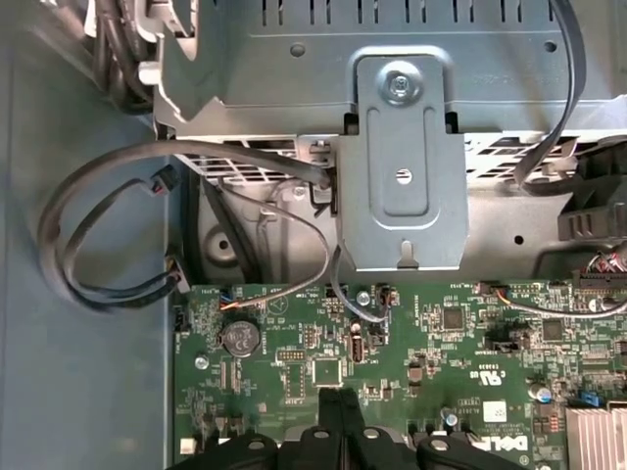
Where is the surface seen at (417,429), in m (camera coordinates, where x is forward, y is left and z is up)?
(0.221, -0.060, -0.109)

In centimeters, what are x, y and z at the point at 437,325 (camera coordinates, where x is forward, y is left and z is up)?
(22.5, -7.2, -5.0)

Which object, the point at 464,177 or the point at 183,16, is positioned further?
the point at 464,177

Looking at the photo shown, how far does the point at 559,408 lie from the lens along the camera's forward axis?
0.727 ft

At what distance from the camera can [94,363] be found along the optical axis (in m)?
0.149

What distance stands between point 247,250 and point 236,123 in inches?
4.07

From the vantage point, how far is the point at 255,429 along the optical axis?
0.729 ft

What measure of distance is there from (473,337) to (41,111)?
229 millimetres

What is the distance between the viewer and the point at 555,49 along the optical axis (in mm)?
151

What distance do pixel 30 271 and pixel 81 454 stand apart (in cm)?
7.3

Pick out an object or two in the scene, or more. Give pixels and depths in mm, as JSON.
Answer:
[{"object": "metal drive cage", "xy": [401, 166], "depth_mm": 147}]

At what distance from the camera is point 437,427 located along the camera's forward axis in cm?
22.1

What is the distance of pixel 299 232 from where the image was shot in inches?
9.65

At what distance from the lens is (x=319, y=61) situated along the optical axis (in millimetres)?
152

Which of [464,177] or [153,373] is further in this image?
[153,373]

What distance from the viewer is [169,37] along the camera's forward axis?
0.316ft

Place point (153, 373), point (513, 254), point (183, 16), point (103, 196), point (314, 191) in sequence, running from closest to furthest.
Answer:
point (183, 16)
point (103, 196)
point (314, 191)
point (153, 373)
point (513, 254)

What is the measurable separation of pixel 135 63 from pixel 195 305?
13.5 centimetres
